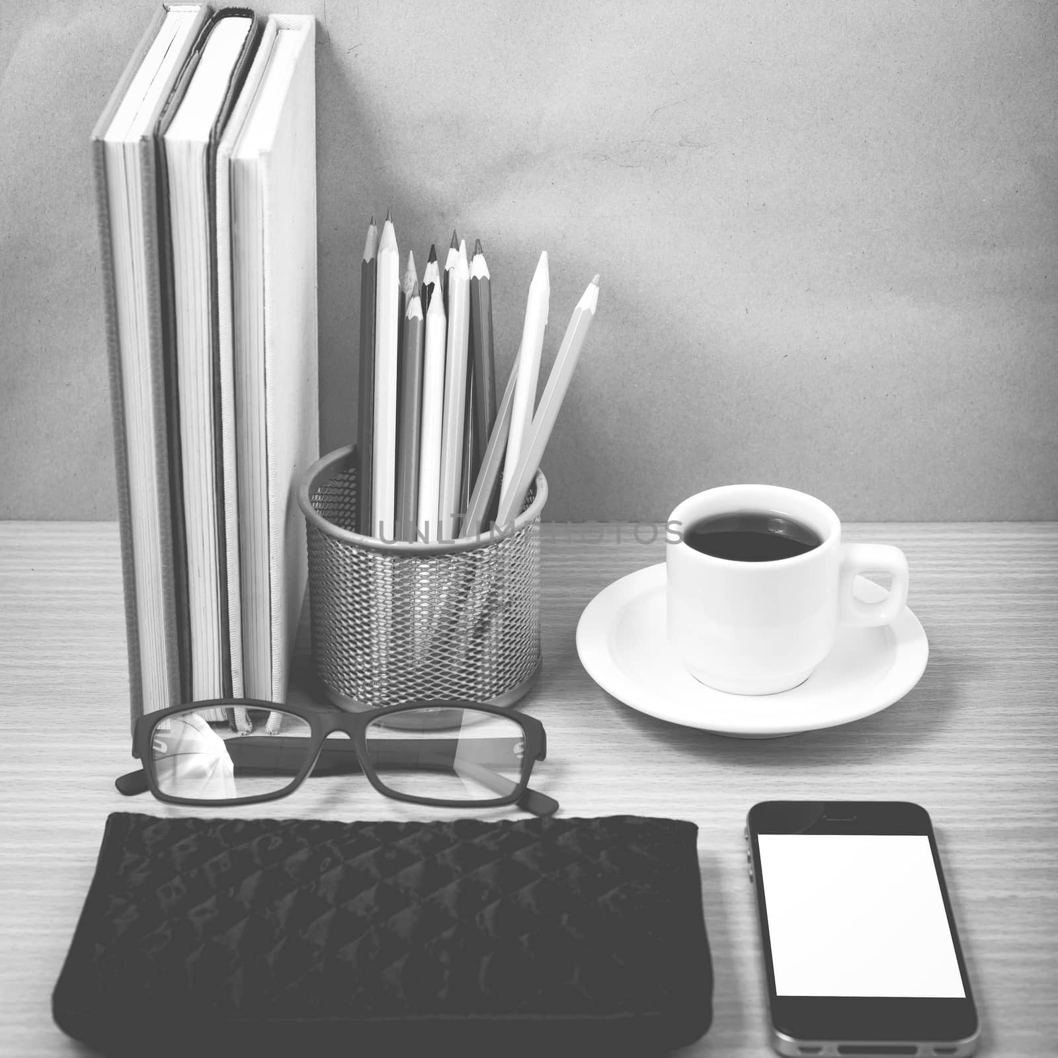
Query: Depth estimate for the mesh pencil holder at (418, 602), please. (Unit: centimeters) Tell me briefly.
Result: The z-distance from the camera to the mesh pencil holder at (418, 602) is 63.0 centimeters.
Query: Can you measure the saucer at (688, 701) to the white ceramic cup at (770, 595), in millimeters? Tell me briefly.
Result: distance from the saucer at (688, 701) to the white ceramic cup at (770, 595) is roughly 52 millimeters
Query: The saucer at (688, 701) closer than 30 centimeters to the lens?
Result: No
